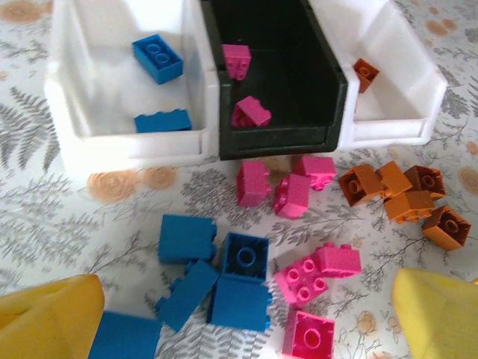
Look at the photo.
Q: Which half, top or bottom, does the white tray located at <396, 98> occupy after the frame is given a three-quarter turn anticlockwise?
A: bottom
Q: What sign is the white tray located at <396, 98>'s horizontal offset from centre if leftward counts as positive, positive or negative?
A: negative
